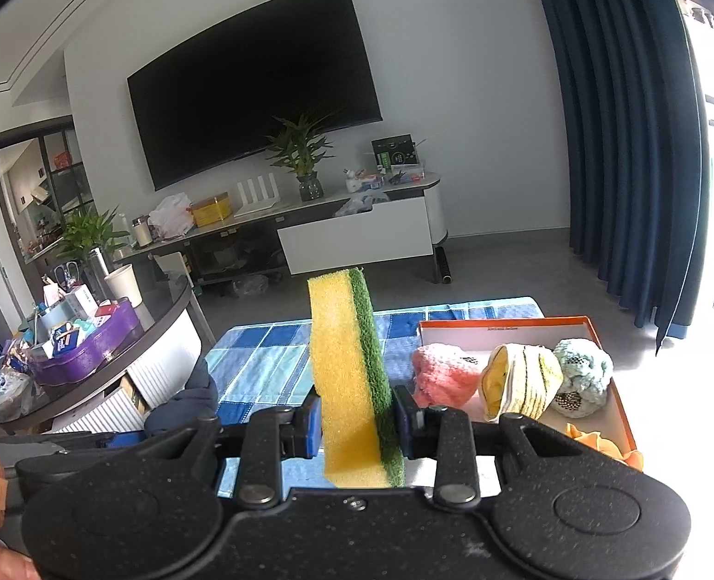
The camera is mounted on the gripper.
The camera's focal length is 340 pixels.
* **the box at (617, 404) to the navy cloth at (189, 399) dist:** 372mm
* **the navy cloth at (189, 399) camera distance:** 213mm
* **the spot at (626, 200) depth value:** 875mm
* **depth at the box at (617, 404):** 245mm
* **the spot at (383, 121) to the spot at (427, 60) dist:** 384mm
